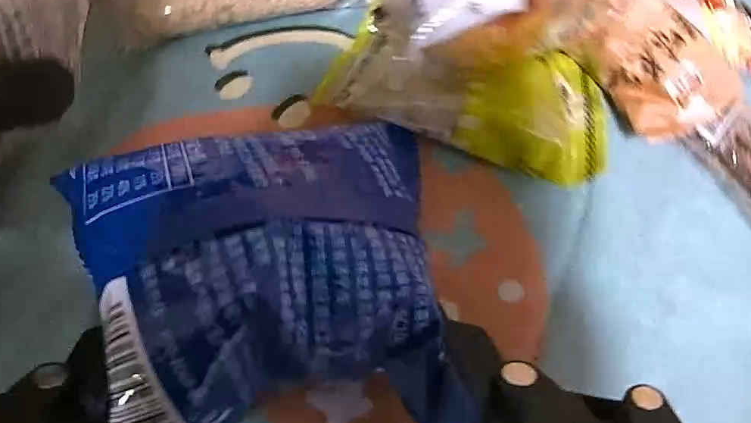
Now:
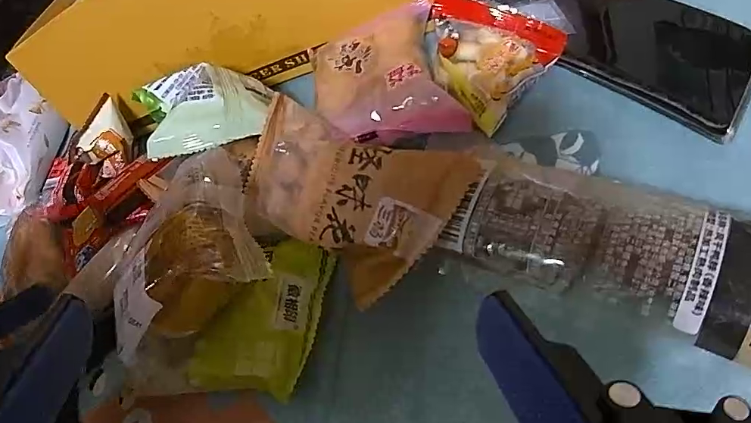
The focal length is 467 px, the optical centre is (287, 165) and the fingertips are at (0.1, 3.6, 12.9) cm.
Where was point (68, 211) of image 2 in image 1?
out of view
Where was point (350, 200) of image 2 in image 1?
[663, 46]
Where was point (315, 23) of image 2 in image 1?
out of view
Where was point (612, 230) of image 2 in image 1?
out of view
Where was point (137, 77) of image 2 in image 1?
out of view
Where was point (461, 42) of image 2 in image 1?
[720, 7]
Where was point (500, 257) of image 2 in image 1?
[742, 166]
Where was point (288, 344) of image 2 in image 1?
[575, 133]
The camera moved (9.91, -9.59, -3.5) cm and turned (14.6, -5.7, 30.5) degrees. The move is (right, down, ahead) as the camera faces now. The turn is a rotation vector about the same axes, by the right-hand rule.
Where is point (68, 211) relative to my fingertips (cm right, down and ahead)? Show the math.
In image 1: out of view, so can't triangulate
Depth by eye ≈ 31.3 cm
Right of the camera ≈ -16.0 cm
Down from the camera ≈ 3.3 cm
Offset = (right, down, depth) − fingertips = (-16.0, 3.3, 31.3) − (0.1, 3.6, 12.9) = (-16.1, -0.3, 18.4) cm
Between the fingers? no
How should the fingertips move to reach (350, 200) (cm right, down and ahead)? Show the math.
In image 1: (663, 46)
Lens distortion: too large to triangulate
Depth by eye ≈ 16.6 cm
Right of the camera = (x − centre x) × depth / focal length = (350 − 287) × 16.6 / 467 = 2.2 cm
Down from the camera = (y − centre y) × depth / focal length = (200 − 165) × 16.6 / 467 = 1.2 cm
Offset = (right, down, depth) − fingertips = (2.2, 1.2, 16.6) − (0.1, 3.6, 12.9) = (2.1, -2.4, 3.7) cm
Between the fingers? no
